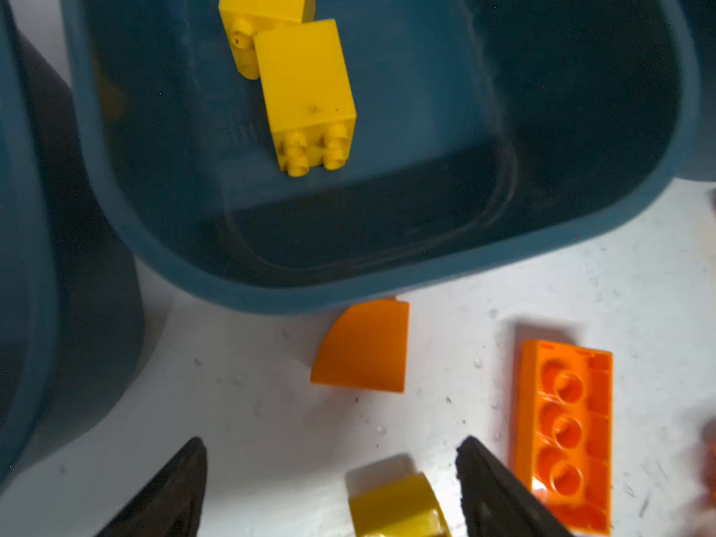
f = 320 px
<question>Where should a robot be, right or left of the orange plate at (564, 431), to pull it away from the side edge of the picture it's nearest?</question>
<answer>left</answer>
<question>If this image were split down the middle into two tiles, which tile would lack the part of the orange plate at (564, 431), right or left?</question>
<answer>left</answer>
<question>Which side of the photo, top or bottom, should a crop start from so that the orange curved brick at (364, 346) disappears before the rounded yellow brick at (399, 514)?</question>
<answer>top</answer>
